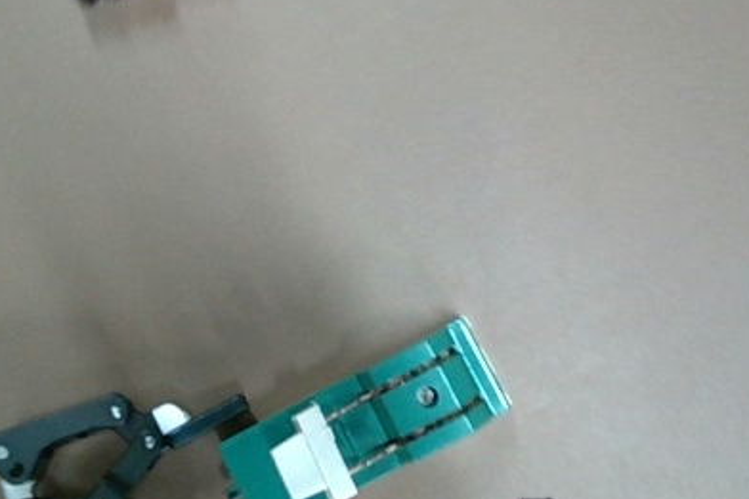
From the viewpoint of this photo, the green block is 29.7 cm away.
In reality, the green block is 4.2 cm wide.
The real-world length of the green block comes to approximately 12.0 cm.
